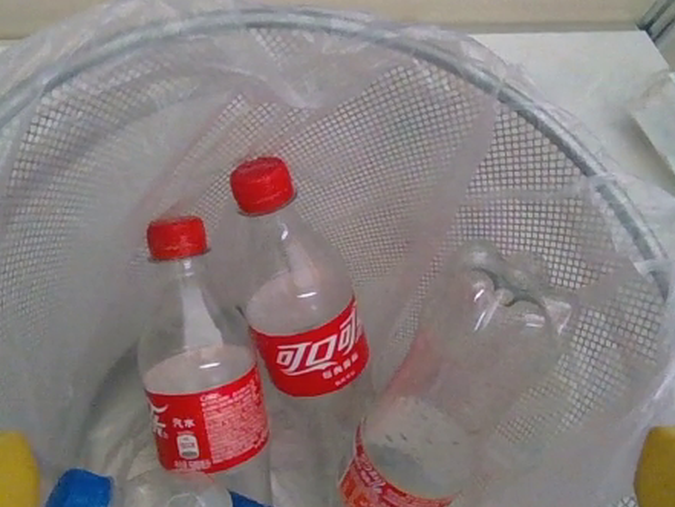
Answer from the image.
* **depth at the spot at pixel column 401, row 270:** 334 millimeters.
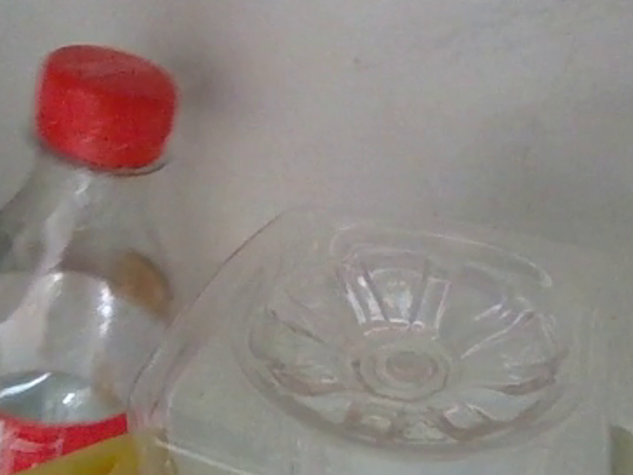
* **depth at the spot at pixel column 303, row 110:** 169 millimeters.
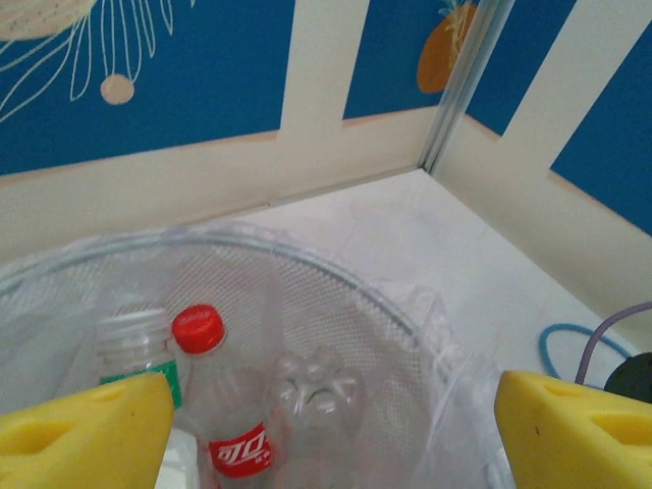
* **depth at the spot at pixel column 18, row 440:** 68 millimeters.
